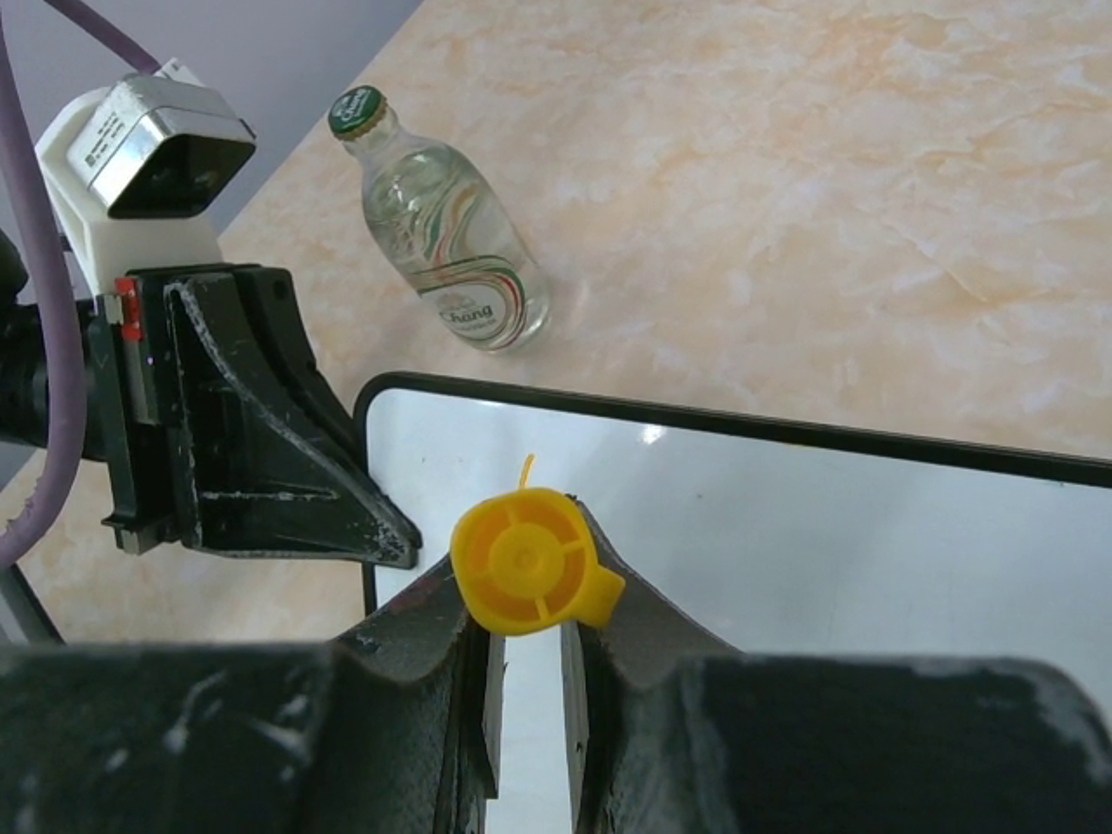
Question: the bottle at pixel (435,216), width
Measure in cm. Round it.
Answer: Looks like 6 cm.

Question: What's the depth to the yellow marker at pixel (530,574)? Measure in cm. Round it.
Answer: It's about 8 cm away.

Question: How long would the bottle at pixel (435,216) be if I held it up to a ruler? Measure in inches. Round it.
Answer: Looks like 6 in.

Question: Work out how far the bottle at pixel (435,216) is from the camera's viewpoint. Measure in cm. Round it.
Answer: Maybe 33 cm.

